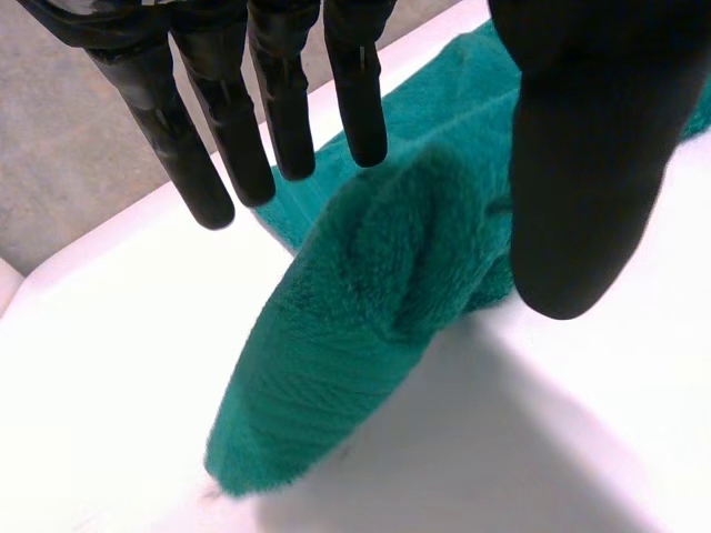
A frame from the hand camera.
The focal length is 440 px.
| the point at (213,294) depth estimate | 29.8 centimeters. |
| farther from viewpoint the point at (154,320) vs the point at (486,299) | The point at (154,320). |
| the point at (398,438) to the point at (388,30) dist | 68.3 centimeters. |
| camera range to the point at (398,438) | 15.2 centimeters. |
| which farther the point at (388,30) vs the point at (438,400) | The point at (388,30). |
